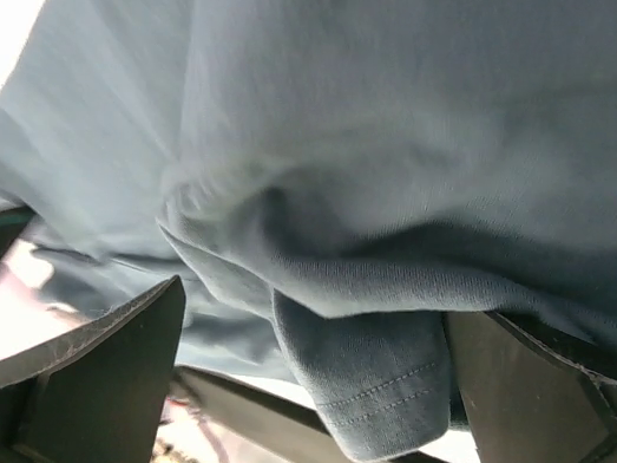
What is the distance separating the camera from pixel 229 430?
567 mm

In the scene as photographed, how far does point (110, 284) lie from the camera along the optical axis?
0.389m

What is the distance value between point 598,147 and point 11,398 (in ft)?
0.370

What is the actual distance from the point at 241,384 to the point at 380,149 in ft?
1.190

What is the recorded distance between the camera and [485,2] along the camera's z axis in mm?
84

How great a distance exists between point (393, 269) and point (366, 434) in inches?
2.31

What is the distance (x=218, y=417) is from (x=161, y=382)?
46.5cm

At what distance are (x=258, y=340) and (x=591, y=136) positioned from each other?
204 millimetres

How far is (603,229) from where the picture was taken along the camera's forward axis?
0.339 ft

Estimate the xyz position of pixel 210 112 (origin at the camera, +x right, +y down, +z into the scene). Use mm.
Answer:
(-29, -36, 139)

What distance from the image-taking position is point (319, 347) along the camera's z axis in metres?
0.145

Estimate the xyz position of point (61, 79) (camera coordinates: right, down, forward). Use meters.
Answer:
(-0.109, -0.067, 0.204)

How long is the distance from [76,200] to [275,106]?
0.217 metres

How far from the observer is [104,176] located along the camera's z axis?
0.245 m

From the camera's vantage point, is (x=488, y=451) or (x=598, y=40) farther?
(x=488, y=451)

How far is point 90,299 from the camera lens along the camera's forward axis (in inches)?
17.55

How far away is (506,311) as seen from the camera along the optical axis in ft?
0.365

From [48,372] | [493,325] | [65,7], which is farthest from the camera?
[65,7]

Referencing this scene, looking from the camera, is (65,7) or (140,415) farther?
(65,7)

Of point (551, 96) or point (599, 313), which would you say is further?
point (599, 313)

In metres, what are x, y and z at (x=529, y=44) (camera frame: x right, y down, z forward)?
(0.042, -0.035, 0.085)

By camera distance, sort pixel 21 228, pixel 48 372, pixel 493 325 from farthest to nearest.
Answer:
pixel 21 228 → pixel 493 325 → pixel 48 372

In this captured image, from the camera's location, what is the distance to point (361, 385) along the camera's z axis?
5.64 inches
